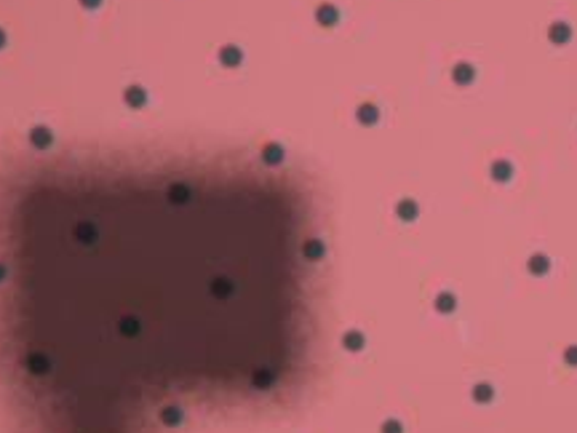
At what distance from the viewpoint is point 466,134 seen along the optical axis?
138 millimetres

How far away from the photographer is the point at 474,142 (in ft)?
0.451

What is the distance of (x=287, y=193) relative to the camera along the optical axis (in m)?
0.141

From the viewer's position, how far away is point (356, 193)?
140mm

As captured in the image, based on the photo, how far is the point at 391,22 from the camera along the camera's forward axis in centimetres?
13.8

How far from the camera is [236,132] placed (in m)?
0.142

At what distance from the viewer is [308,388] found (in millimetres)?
142
